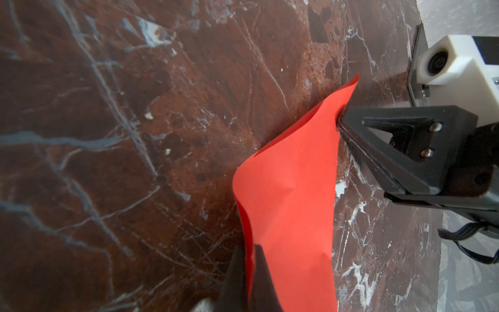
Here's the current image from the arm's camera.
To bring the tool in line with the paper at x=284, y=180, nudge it right.
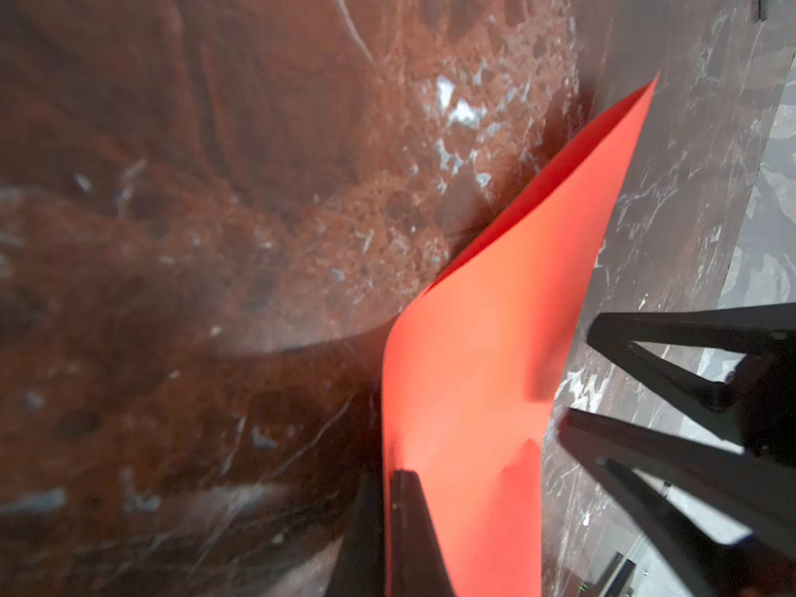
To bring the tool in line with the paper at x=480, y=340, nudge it right.
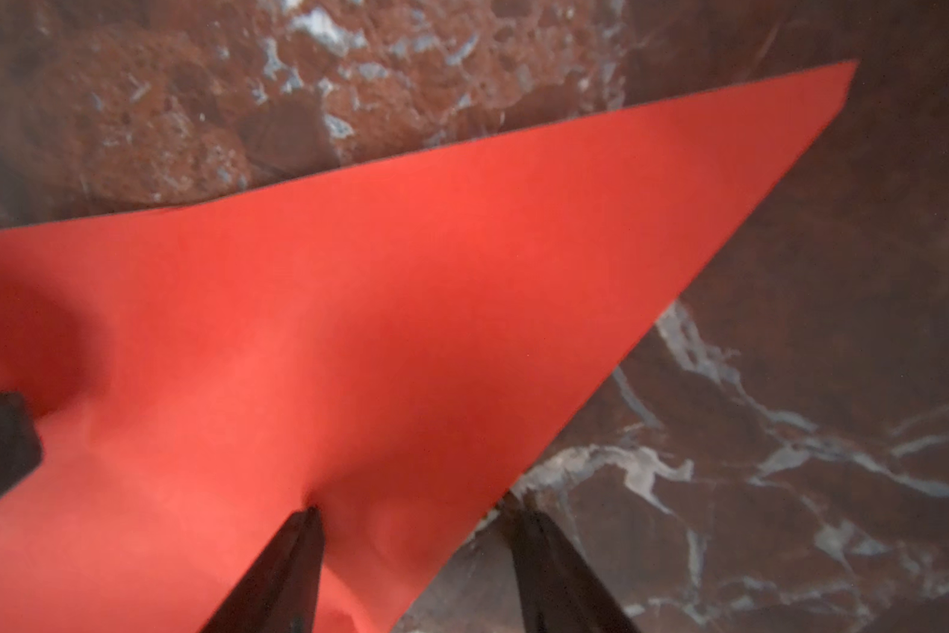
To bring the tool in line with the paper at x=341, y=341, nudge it left.
